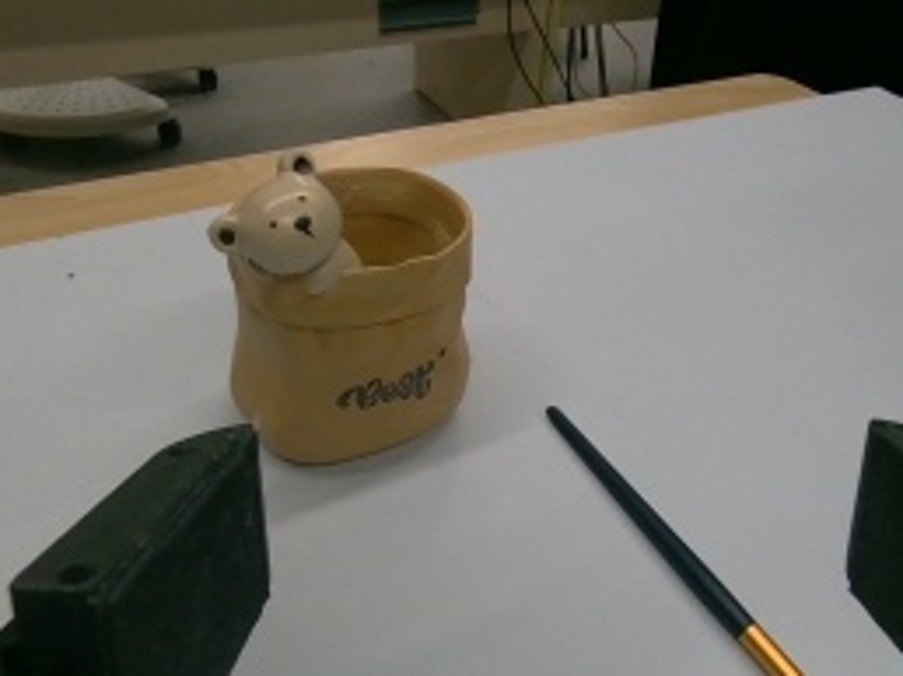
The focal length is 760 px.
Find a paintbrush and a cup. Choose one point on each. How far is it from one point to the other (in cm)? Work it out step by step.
Paintbrush: pixel (705, 586), depth ≈ 23.6 cm
Cup: pixel (348, 316), depth ≈ 22.6 cm
Gap in the image plane ≈ 13.7 cm
Depth gap = 23.6 - 22.6 = 1.0 cm
Straight-line distance = sqrt(gap in the image plane^2 + depth gap^2) = sqrt(13.7^2 + 1.0^2) = 13.7 cm
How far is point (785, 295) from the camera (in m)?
0.37
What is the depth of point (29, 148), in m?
1.69
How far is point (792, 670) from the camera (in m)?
0.21
